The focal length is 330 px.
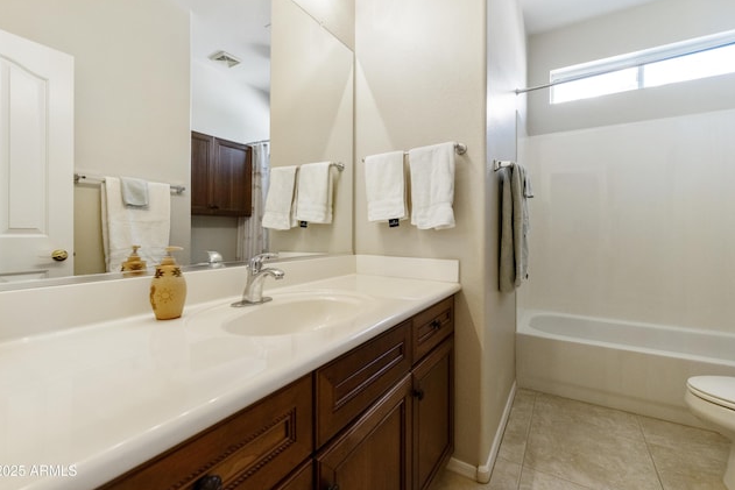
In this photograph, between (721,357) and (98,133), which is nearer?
(98,133)

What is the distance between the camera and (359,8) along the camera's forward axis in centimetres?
174

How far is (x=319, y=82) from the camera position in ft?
5.32

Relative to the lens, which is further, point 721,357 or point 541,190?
point 541,190

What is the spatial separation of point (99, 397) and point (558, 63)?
11.0ft

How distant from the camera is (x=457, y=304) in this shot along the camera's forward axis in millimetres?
1433

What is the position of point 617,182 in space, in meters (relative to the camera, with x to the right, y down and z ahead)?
(1.87, -0.47, 2.47)

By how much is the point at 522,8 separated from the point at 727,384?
2.55 m

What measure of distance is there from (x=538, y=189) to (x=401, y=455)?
2426 millimetres

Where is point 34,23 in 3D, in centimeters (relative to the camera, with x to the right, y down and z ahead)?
(-75, -50, 74)

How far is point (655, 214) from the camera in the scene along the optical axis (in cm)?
235

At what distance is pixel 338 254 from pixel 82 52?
3.74 feet

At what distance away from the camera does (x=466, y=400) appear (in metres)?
1.42

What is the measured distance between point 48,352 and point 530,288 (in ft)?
9.41

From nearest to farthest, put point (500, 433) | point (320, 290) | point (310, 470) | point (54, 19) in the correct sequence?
point (310, 470) < point (54, 19) < point (320, 290) < point (500, 433)

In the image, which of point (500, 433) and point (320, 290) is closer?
point (320, 290)

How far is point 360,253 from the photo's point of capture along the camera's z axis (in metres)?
1.71

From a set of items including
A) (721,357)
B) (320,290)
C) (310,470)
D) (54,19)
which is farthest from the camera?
(721,357)

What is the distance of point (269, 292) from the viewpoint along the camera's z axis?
1.25 m

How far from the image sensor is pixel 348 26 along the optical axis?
173 centimetres

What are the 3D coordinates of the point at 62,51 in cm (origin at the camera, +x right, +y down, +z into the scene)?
(-73, -46, 78)

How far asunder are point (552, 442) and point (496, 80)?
1775 mm

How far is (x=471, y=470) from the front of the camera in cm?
141
